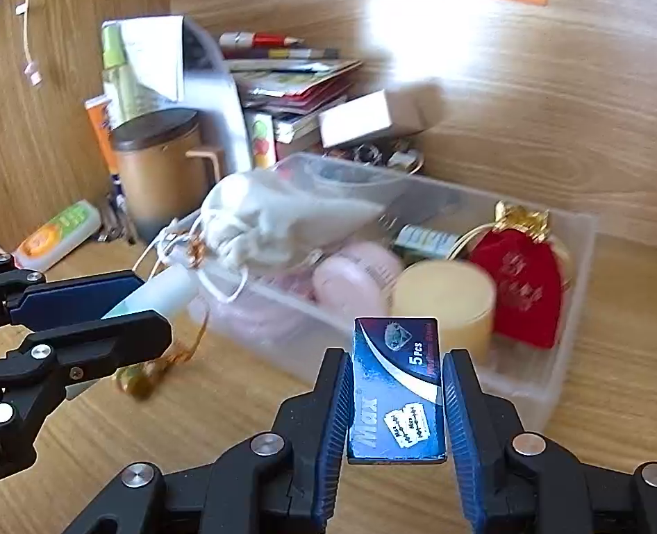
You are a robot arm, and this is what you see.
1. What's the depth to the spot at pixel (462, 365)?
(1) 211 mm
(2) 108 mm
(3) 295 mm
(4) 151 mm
(2) 108 mm
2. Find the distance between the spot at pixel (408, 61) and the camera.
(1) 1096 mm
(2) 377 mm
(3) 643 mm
(2) 377 mm
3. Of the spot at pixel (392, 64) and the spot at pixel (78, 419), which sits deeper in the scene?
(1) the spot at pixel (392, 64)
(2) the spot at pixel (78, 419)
(1) the spot at pixel (392, 64)
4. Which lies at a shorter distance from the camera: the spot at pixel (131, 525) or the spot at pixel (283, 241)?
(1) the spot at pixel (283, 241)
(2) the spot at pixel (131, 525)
(2) the spot at pixel (131, 525)
